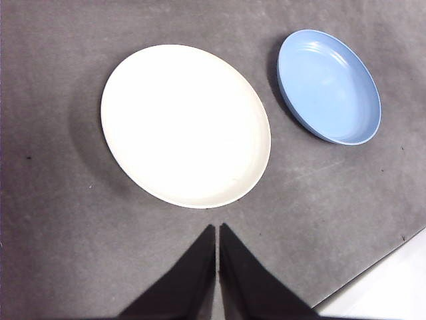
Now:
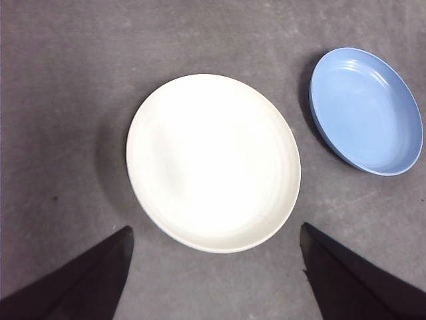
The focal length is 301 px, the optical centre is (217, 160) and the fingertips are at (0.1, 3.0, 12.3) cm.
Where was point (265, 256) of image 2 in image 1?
[239, 217]
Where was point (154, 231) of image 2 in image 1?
[132, 191]
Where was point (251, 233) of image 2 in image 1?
[226, 193]
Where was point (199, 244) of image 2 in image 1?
[178, 201]
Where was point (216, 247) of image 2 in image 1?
[194, 204]
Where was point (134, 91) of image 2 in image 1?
[107, 59]
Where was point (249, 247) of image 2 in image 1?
[224, 204]
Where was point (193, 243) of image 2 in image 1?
[170, 199]
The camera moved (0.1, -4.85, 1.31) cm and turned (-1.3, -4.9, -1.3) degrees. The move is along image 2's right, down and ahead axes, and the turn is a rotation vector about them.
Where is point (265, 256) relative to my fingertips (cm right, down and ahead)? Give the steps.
In image 1: (239, 217)
Lens distortion: small
Without the rotation = (239, 217) rotated by (1.3, 4.9, 1.3) degrees = (264, 211)
Shift in y = 211 - 256 = -45 px
Pixels from centre = 211 - 160 = 51 px
Depth = (focal length * move down - pixels from centre * move ahead) / shift = (301 * (-4.85) - 51 * 1.31) / (-45) = (-1459.85 - 66.81) / (-45) = -1526.66 / (-45) = 33.9 cm
Right of the camera = (x - centre x) * depth / focal length = (265 - 217) * 33.9 / 301 = 5.4 cm
Down from the camera = (y - centre y) * depth / focal length = (256 - 160) * 33.9 / 301 = 10.8 cm
Offset = (right, down, depth) - fingertips = (5.4, 10.8, 33.9) - (0.1, 3.0, 12.3) = (5.3, 7.8, 21.6) cm
If I closed now, would that point be between the fingertips? no
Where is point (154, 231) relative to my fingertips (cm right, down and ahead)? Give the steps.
In image 1: (132, 191)
Lens distortion: small
Without the rotation = (132, 191) rotated by (1.3, 4.9, 1.3) degrees = (159, 182)
Shift in y = 182 - 231 = -49 px
Pixels from centre = 182 - 160 = 22 px
Depth = (focal length * move down - pixels from centre * move ahead) / shift = (301 * (-4.85) - 22 * 1.31) / (-49) = (-1459.85 - 28.82) / (-49) = -1488.67 / (-49) = 30.4 cm
Right of the camera = (x - centre x) * depth / focal length = (154 - 217) * 30.4 / 301 = -6.4 cm
Down from the camera = (y - centre y) * depth / focal length = (231 - 160) * 30.4 / 301 = 7.2 cm
Offset = (right, down, depth) - fingertips = (-6.4, 7.2, 30.4) - (0.1, 3.0, 12.3) = (-6.5, 4.2, 18.1) cm
If I closed now, would that point be between the fingertips? no
